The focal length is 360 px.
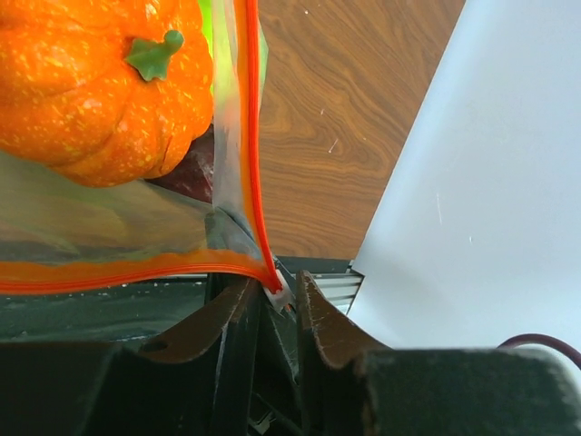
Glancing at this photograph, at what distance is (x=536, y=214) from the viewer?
59.5 cm

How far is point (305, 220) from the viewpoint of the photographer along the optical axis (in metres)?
0.527

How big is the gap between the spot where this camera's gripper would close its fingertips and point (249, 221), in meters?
0.028

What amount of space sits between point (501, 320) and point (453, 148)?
12.85 inches

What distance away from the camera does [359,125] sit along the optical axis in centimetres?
53.8

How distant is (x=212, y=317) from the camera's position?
0.093 m

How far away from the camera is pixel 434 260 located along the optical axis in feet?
2.237

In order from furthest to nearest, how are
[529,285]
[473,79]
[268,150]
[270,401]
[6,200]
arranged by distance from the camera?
[473,79] → [529,285] → [268,150] → [6,200] → [270,401]

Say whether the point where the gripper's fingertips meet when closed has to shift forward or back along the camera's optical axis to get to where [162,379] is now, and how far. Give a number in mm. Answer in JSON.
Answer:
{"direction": "back", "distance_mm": 102}

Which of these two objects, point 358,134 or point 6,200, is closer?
point 6,200

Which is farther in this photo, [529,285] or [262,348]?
[529,285]

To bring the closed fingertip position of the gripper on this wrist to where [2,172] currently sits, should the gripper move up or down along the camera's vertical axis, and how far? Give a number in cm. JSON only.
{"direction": "up", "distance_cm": 5.7}

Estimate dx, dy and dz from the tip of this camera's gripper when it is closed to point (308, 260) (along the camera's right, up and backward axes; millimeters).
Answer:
(27, -40, -432)

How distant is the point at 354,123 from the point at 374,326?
427 millimetres

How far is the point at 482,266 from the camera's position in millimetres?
632

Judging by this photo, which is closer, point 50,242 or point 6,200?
point 6,200

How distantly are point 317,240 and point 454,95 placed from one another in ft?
1.360

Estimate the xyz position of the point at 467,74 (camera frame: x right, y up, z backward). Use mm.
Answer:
(337, 286, -687)

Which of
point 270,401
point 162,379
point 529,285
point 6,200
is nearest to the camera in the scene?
point 162,379

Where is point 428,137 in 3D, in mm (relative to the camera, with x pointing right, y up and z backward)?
(267, 168, -711)

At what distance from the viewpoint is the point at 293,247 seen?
1.743ft

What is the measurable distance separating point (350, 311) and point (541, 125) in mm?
503

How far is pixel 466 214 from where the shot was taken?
65.8cm

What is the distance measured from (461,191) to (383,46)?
0.315 m

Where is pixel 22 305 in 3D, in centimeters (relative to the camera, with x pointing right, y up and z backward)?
(-21.5, -6.6, -27.4)

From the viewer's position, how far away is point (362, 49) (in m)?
0.471

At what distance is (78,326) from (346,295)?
0.522 meters
